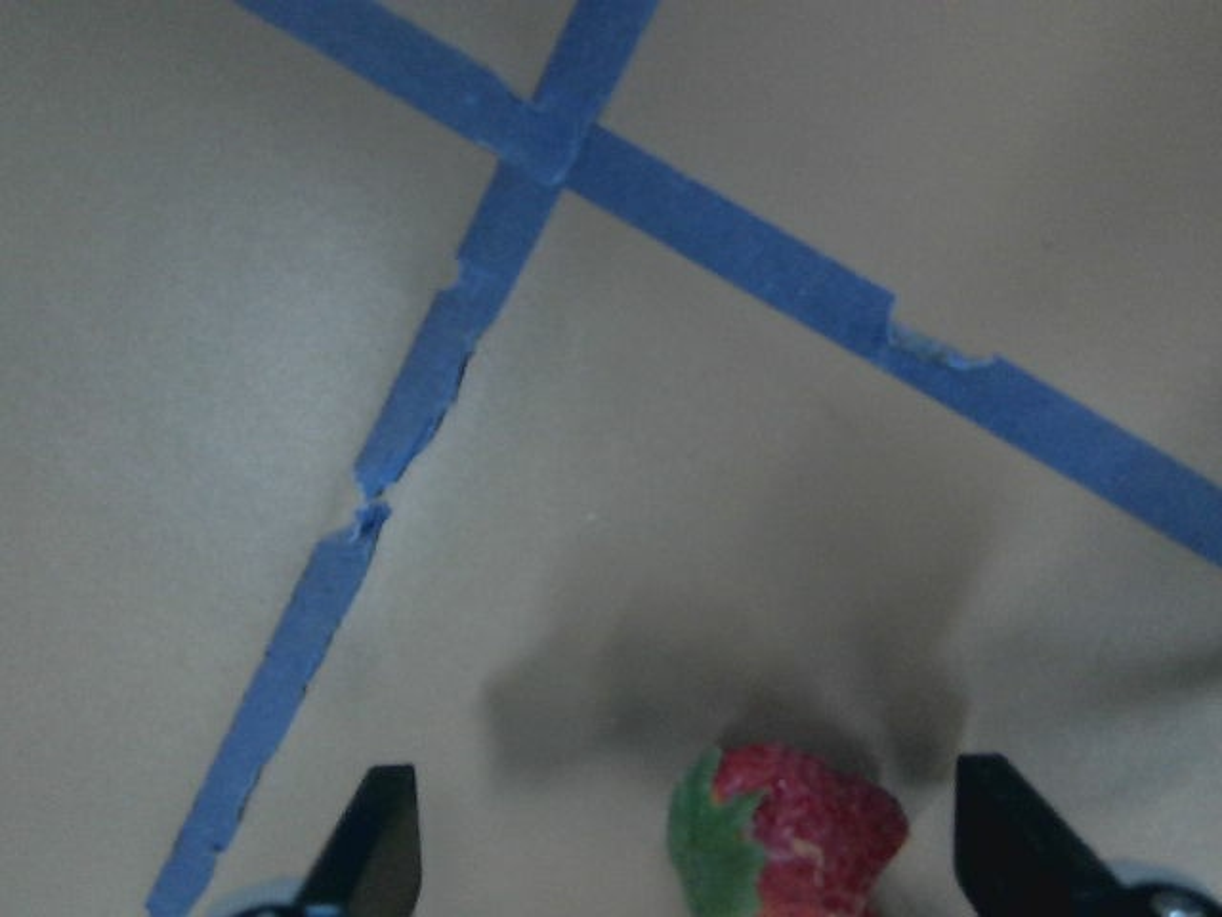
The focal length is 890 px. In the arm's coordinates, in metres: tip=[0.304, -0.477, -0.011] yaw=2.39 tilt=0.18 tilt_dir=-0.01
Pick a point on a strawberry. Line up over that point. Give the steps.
Strawberry: at (774, 835)
Spot straight below the gripper: (680, 780)
Offset right in the image ≈ 0.015 m
Offset up in the image ≈ 0.013 m (measured parallel to the ground, though from here the point appears below the landing spot)
Image right, in the arm's axes = (cos(yaw), sin(yaw)) = (cos(2.39), sin(2.39)) = (-0.731, 0.683)
Image up, in the arm's axes = (-sin(yaw), cos(yaw)) = (-0.683, -0.731)
Move = offset right × image right + offset up × image up = 0.015 × (-0.731, 0.683) + 0.013 × (-0.683, -0.731) = (-0.020, 0.001) m
Goal = tip + move = (0.304, -0.477) + (-0.020, 0.001) = (0.284, -0.476) m
Distance to move = √((-0.020)² + 0.001²) = 0.02002 m
Lined up to begin with (within 0.02 m)? 0.02002 ≥ 0.02, so no
